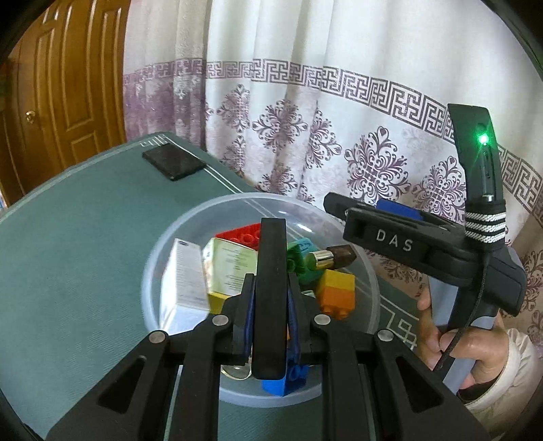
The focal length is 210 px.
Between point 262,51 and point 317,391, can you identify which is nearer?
point 317,391

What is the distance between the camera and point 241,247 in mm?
181

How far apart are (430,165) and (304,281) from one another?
0.27 m

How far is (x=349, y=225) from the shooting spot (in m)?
0.11

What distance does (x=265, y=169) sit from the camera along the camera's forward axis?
1.517ft

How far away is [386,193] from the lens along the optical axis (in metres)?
0.28

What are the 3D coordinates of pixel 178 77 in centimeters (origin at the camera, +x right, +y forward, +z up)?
(-22.9, 39.7, 38.0)

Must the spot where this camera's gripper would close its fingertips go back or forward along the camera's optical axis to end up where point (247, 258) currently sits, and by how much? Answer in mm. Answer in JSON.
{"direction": "forward", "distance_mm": 48}

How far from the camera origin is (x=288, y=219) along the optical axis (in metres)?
0.27

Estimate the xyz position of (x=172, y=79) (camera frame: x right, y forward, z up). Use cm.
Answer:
(-26.0, 42.0, 40.2)

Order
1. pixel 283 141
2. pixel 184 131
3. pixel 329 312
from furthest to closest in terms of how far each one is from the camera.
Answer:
pixel 184 131
pixel 283 141
pixel 329 312

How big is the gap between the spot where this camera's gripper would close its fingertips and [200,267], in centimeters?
6.0

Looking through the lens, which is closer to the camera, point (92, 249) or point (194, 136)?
point (92, 249)

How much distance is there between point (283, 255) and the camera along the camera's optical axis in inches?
4.66

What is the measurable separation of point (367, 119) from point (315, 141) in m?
0.12

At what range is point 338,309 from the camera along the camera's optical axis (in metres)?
0.17

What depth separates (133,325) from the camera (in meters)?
0.16

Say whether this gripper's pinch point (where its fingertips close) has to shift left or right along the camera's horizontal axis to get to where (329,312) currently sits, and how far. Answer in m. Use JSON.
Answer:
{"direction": "right", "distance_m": 0.055}

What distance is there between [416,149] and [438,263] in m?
0.23

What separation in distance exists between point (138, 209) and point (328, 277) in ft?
0.91

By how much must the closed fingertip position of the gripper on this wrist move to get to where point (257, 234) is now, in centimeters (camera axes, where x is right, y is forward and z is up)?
(-1.1, 9.7, 2.6)

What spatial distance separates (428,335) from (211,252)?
0.18 metres

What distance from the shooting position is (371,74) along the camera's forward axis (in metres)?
0.23

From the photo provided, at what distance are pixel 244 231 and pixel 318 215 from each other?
0.09 m

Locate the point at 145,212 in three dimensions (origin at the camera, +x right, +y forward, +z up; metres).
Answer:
(-0.180, 0.268, 0.020)

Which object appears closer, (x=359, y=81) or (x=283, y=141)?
(x=359, y=81)

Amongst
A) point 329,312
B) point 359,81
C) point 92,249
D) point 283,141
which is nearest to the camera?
point 329,312
